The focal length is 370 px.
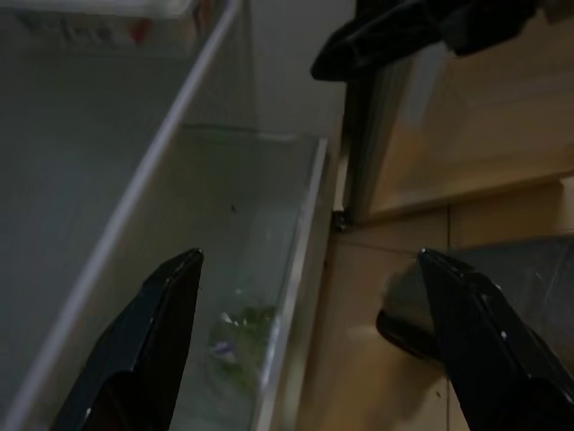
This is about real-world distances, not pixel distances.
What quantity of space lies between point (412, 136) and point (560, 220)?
51.3 cm

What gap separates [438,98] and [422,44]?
0.36m

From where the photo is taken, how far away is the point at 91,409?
0.06 m

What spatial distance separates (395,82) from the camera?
48.8 cm

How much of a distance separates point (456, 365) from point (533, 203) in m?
0.95

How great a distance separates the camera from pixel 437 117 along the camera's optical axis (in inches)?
21.90

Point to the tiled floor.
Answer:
(358,360)

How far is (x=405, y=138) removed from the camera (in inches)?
23.13

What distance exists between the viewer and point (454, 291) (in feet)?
0.29

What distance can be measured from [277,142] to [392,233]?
39.5cm

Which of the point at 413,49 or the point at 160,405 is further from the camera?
the point at 413,49

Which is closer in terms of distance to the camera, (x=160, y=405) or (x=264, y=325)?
(x=160, y=405)

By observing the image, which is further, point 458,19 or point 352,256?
point 352,256

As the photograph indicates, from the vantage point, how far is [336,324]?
740mm

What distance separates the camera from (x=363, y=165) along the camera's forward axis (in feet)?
2.14

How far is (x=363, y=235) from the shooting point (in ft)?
2.78

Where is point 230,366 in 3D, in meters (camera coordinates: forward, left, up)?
(0.568, 0.096, -0.240)

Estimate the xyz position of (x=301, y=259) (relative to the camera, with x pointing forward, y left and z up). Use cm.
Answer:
(48.7, -1.3, -6.0)
